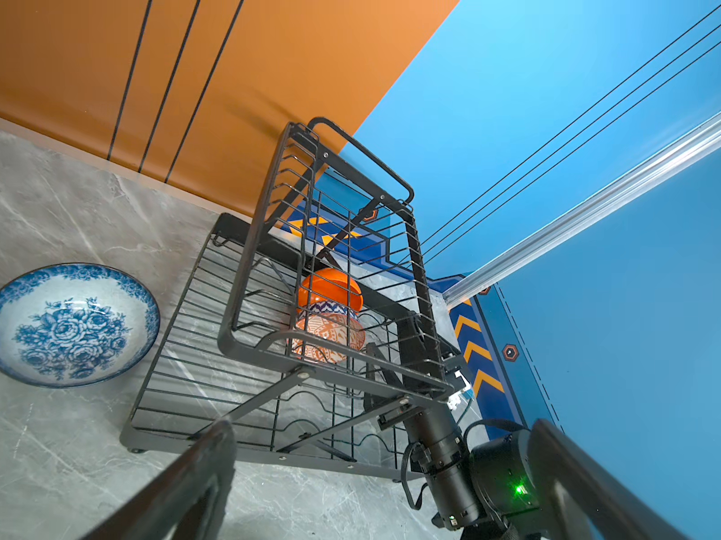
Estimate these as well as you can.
[request] To get my fingers lined up with the floral bowl located at <72, 321>, which way and how far do I move sideways?
[reply] 12.6 in to the left
[request] side-to-side offset of the orange bowl located at <330, 284> from fingertips
[reply] 3.2 in to the left
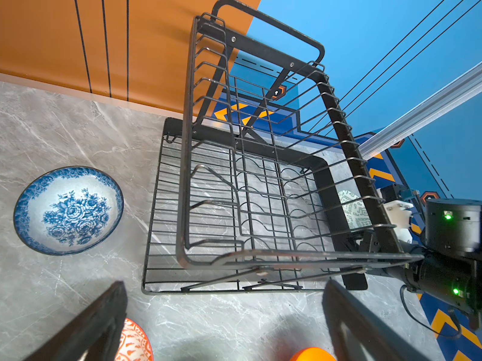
[request] To get my fingers lined up with the floral bowl located at <70, 206>, which way and how far do I move sideways?
[reply] 9.3 in to the left
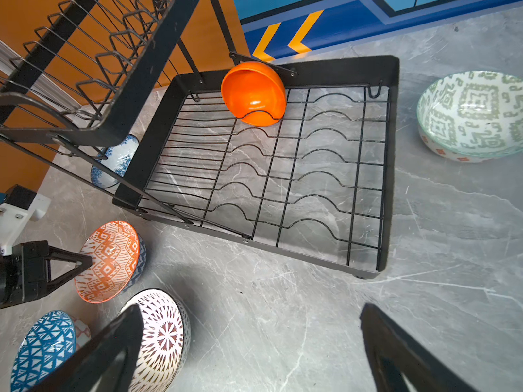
[request] To get my fingers lined up with the dish rack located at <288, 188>, which way and how far do I move sideways?
[reply] 2.4 in to the right
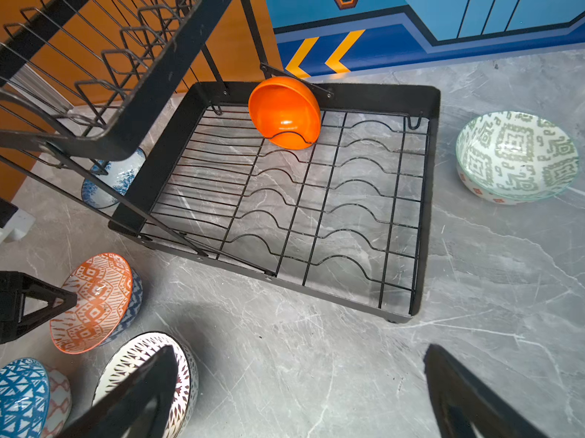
[request] To get my fingers lined up with the orange-white patterned bowl located at <101, 280>, which way and how far do I move sideways?
[reply] 11.2 in to the left
